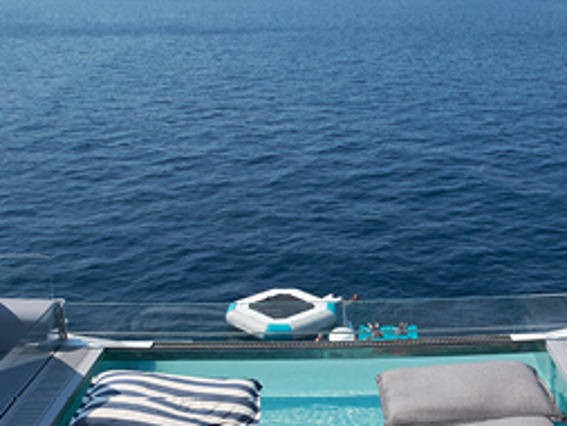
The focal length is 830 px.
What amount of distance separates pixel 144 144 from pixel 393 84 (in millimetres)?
22411

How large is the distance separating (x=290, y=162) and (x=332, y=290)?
13664 millimetres

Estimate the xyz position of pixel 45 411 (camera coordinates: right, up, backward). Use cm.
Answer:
(-228, -192, -793)

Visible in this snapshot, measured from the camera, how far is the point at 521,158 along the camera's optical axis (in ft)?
108

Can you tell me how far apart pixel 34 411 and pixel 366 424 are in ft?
10.8

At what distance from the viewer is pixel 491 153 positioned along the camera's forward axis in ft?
111

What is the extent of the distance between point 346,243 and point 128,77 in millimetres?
38374

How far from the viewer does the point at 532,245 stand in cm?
2319

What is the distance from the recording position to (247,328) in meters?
10.4

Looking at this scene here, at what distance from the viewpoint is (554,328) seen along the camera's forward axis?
9142 millimetres

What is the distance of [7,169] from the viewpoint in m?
32.5

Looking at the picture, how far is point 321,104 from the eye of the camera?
46836mm

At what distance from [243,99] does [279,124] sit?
8.42 meters

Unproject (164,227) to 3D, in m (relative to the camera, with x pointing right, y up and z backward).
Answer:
(-3.57, -0.51, -25.57)

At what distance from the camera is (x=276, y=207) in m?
27.2

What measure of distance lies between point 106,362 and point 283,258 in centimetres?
1347

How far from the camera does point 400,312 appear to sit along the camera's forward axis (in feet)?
31.0

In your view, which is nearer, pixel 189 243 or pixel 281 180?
pixel 189 243

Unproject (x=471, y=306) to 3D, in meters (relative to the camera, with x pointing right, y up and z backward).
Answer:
(2.17, -1.07, -9.35)
